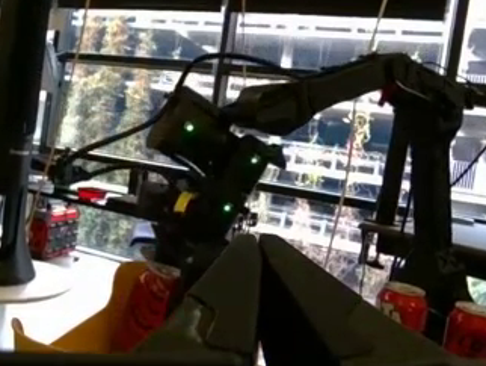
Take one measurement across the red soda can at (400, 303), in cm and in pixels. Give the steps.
Physical span ≈ 5.9 cm
Edges: (380, 297), (425, 312)
Span in the image = √((425 - 380)² + (312 - 297)²) = 47 px
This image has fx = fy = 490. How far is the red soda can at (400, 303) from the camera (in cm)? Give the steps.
Depth = focal length · physical span / span in the image = 490 · 5.9 / 47 = 61.5 cm
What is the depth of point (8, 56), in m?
1.39
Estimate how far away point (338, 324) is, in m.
0.07
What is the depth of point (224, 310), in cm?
6.9
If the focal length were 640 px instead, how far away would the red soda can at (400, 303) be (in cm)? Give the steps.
Depth = focal length · physical span / span in the image = 640 · 5.9 / 47 = 80.3 cm
